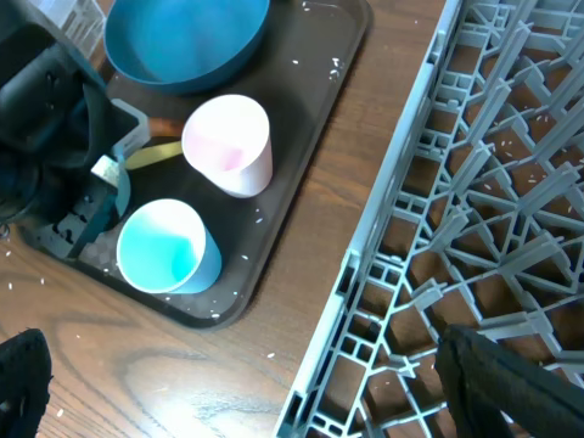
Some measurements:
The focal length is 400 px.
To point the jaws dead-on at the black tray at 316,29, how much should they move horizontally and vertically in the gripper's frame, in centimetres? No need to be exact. 9 cm to the right, 8 cm up.
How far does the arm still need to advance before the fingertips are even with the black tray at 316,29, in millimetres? 427 mm.
